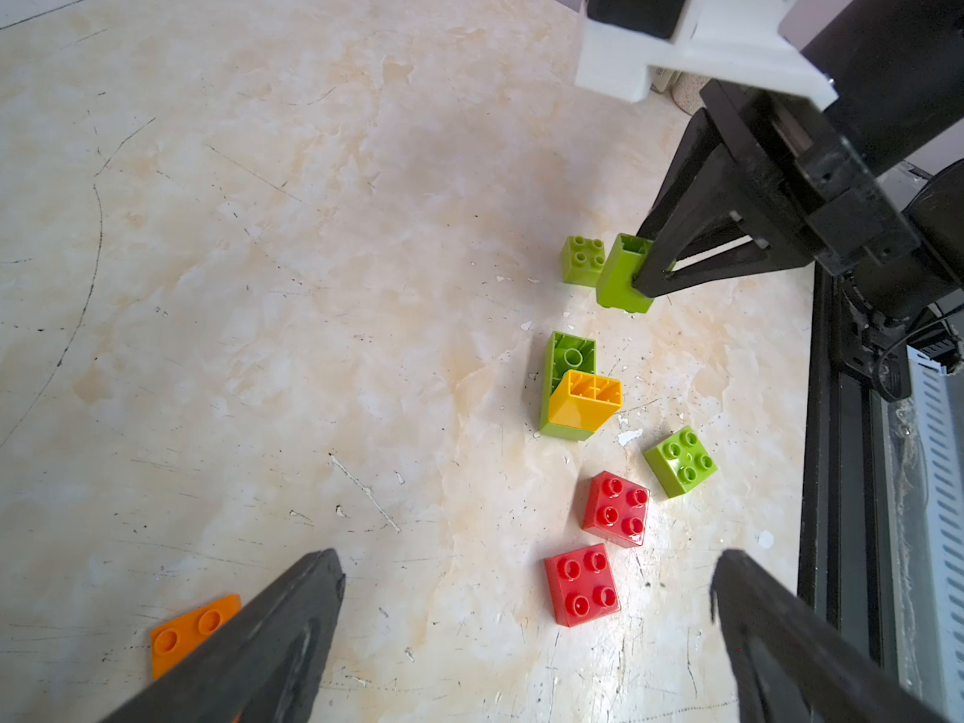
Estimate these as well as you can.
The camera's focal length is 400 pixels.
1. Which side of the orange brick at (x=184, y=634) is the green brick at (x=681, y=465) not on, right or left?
left
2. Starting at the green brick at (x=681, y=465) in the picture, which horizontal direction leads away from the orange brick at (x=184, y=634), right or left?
right
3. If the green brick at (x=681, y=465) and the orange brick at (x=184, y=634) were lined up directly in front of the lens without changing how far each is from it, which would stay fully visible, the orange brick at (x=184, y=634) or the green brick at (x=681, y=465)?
the orange brick
